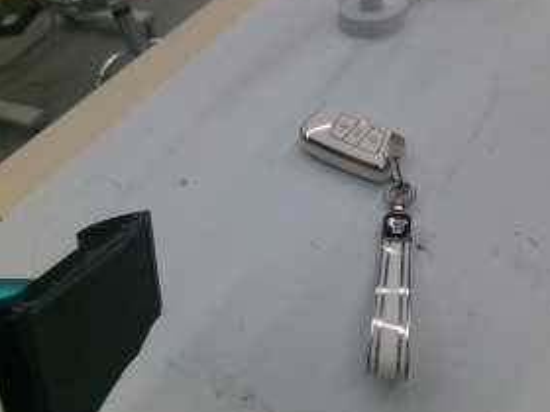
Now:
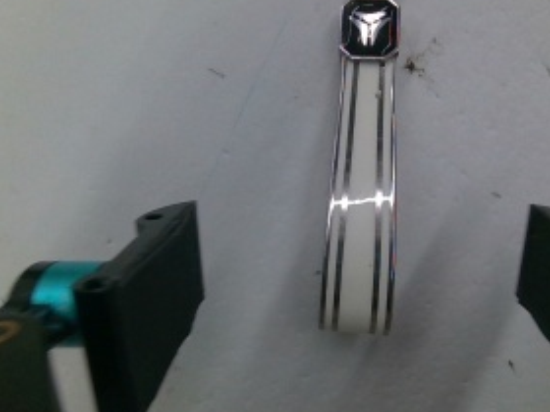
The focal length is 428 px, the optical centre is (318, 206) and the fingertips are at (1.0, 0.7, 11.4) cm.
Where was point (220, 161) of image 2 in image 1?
[312, 288]
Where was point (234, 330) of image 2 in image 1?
[310, 388]
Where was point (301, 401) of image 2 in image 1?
out of view
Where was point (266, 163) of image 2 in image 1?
[338, 291]
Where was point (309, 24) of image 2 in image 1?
[365, 225]
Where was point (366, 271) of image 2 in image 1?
[394, 329]
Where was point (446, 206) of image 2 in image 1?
[442, 320]
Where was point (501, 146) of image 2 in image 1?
[473, 288]
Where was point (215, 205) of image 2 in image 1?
[307, 311]
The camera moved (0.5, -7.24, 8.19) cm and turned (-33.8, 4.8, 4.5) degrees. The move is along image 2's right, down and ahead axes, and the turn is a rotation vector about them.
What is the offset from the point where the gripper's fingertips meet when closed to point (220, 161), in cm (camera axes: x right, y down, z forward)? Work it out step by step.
In image 1: (312, 288)
Lens distortion: small
Without the rotation = (312, 288) rotated by (33.8, -4.8, -4.5) degrees = (270, 26)
Shift in y = 26 − 161 = -135 px
Pixels from centre = 26 − 206 = -180 px
Depth = (focal length × move down − pixels from centre × move ahead) ÷ shift = (428 × (-7.24) − (-180) × 8.19) ÷ (-135) = (-3098.72 − (-1474.2)) ÷ (-135) = -1624.52 ÷ (-135) = 12.0 cm
Right of the camera = (x − centre x) × depth ÷ focal length = (220 − 318) × 12.0 ÷ 428 = -2.7 cm
Down from the camera = (y − centre y) × depth ÷ focal length = (161 − 206) × 12.0 ÷ 428 = -1.3 cm
Offset = (right, down, depth) − fingertips = (-2.7, -1.3, 12.0) − (1.0, 0.7, 11.4) = (-3.7, -2.0, 0.6) cm
Between the fingers? maybe
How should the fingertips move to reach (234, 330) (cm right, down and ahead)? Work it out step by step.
In image 1: (310, 388)
Lens distortion: small
Without the rotation = (310, 388) rotated by (33.8, -4.8, -4.5) degrees = (278, 126)
Shift in y = 126 − 330 = -204 px
Pixels from centre = 126 − 206 = -80 px
Depth = (focal length × move down − pixels from centre × move ahead) ÷ shift = (428 × (-7.24) − (-80) × 8.19) ÷ (-204) = (-3098.72 − (-655.2)) ÷ (-204) = -2443.52 ÷ (-204) = 12.0 cm
Right of the camera = (x − centre x) × depth ÷ focal length = (234 − 318) × 12.0 ÷ 428 = -2.4 cm
Down from the camera = (y − centre y) × depth ÷ focal length = (330 − 206) × 12.0 ÷ 428 = 3.5 cm
Offset = (right, down, depth) − fingertips = (-2.4, 3.5, 12.0) − (1.0, 0.7, 11.4) = (-3.4, 2.8, 0.6) cm
Between the fingers? no
